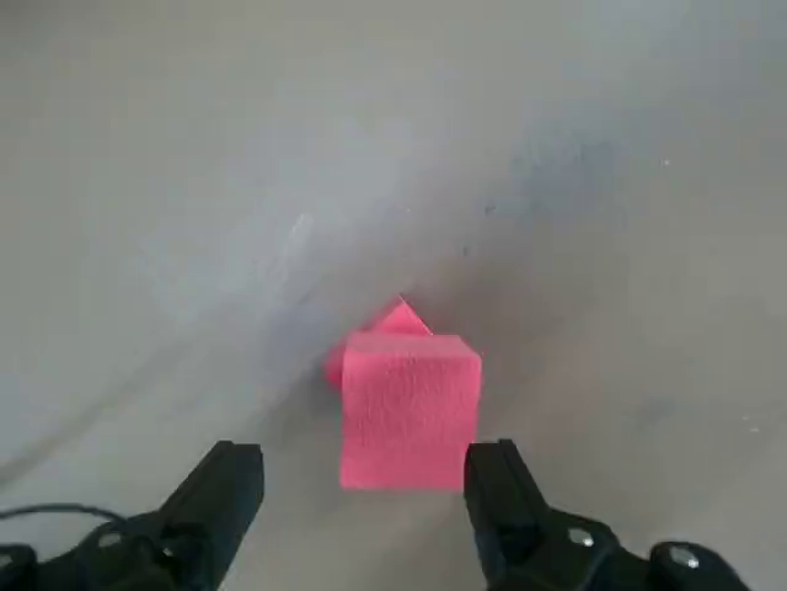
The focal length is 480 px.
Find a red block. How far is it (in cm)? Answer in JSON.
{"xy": [411, 388], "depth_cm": 20.5}
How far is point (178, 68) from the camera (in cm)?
30.1
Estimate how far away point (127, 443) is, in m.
0.319
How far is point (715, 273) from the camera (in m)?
0.338
